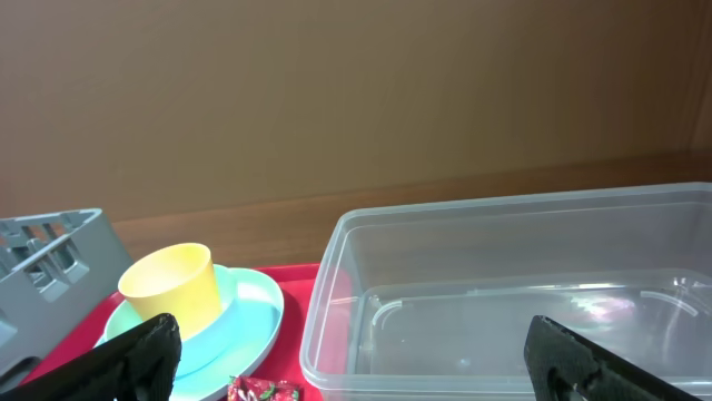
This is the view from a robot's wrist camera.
For the fingertips to be even with the yellow cup, the arm must advance 18 cm.
From the hand's current position, the yellow cup is to the left.
